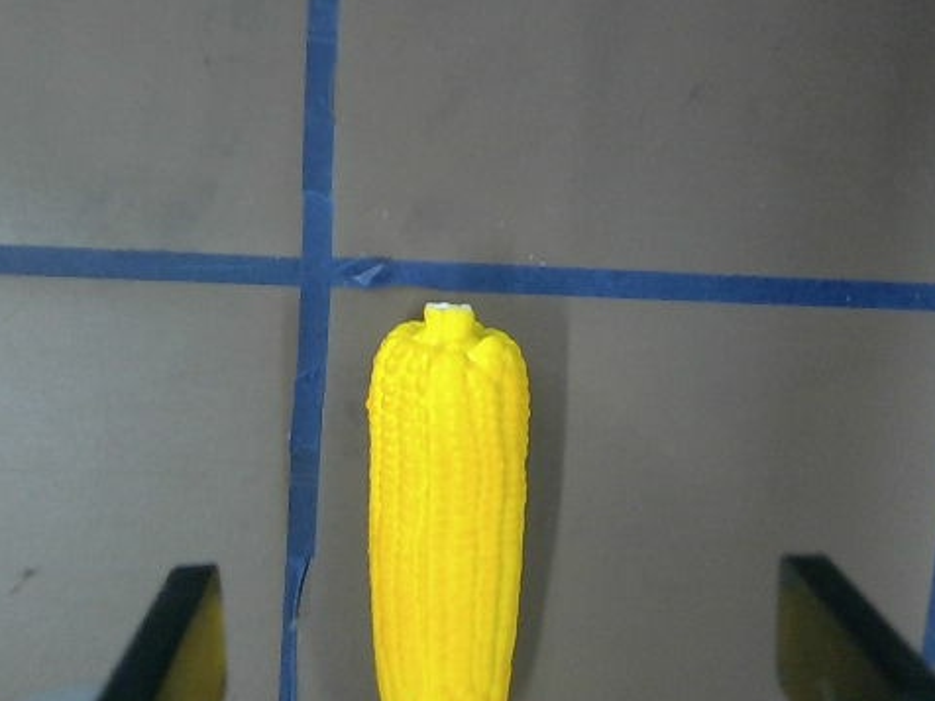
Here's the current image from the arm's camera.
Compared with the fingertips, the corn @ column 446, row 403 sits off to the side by 0.7 cm left.
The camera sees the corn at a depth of 26.4 cm.
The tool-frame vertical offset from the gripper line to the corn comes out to 0.4 cm up.
